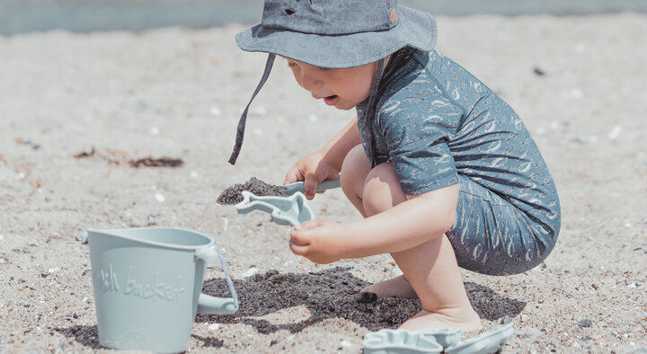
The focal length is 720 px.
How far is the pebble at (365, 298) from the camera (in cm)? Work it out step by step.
Edge pixels: (355, 298), (377, 298)
True size ≈ 7.7 cm
Size in the image = 377 - 355 = 22 px
Depth = focal length × true size / size in the image = 720 × 7.7 / 22 = 252.0 cm
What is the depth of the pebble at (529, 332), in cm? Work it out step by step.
Edge pixels: (515, 331), (541, 333)
True size ≈ 7.9 cm
Size in the image = √((541 - 515)² + (333 - 331)²) = 26 px
Depth = focal length × true size / size in the image = 720 × 7.9 / 26 = 218.8 cm
